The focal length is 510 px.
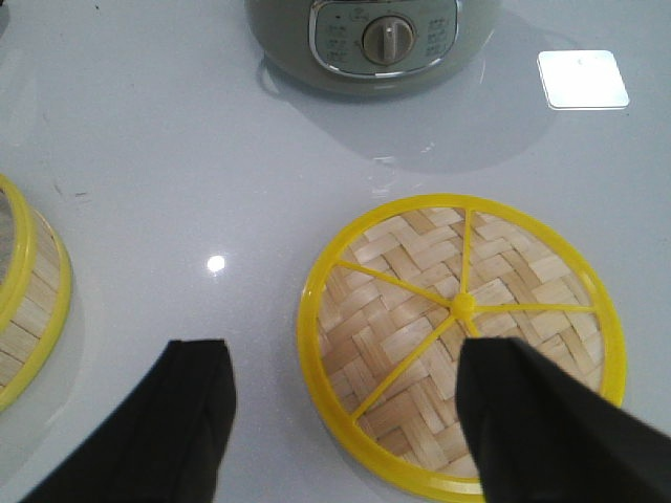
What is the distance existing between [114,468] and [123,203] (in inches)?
15.81

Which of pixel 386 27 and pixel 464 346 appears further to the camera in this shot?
pixel 386 27

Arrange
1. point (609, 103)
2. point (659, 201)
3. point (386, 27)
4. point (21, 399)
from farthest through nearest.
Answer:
point (609, 103), point (659, 201), point (386, 27), point (21, 399)

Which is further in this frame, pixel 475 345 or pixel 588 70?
pixel 588 70

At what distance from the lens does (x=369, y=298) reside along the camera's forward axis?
356mm

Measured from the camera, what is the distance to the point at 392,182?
1.464 ft

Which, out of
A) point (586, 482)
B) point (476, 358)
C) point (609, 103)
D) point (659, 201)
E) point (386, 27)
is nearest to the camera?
point (586, 482)

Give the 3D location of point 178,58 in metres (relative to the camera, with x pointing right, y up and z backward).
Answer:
(-0.159, 0.188, -0.538)

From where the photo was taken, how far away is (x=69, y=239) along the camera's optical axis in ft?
1.39

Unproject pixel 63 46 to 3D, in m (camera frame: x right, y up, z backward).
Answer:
(-0.285, 0.205, -0.553)

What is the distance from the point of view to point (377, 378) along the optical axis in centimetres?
32.8

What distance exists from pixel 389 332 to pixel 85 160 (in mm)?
319

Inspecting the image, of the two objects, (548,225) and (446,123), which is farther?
(446,123)

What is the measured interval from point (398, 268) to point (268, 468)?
15.7 centimetres

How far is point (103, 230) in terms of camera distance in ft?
1.41

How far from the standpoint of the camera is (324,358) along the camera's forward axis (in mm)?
345

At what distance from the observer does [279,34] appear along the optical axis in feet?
1.47

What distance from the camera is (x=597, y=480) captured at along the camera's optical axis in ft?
0.23

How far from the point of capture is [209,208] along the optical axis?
17.25 inches

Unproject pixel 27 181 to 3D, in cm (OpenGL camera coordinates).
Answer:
(-26.7, 5.1, -45.8)

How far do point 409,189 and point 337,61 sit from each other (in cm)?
12.3

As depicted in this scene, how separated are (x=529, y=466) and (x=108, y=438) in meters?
0.06

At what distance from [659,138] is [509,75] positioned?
14.5 cm
